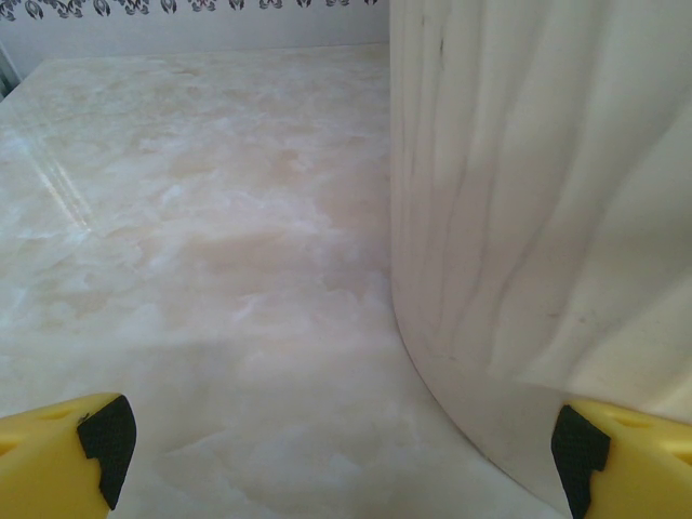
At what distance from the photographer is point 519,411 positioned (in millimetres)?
118

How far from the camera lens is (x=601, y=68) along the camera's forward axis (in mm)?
62

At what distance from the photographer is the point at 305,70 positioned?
0.371m

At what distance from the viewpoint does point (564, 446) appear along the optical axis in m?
0.090

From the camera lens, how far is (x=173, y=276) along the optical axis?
0.217 meters

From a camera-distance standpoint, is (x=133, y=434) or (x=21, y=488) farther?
(x=133, y=434)

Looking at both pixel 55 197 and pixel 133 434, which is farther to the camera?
pixel 55 197

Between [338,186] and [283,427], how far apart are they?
0.149 metres

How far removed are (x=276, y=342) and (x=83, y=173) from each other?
0.635 feet

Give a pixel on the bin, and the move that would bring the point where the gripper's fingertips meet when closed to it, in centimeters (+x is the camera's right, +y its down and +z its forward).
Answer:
(519, 216), offset (3.6, -4.4, -0.7)

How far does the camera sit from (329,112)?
0.321 meters

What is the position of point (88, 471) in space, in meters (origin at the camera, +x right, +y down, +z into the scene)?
(-0.047, 0.039, 0.079)

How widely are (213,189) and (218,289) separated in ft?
0.266

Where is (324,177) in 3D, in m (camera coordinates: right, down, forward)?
(-0.009, -0.053, 0.268)

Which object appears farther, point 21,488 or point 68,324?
point 68,324

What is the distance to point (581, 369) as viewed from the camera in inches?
3.56

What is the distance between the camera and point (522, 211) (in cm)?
8.6
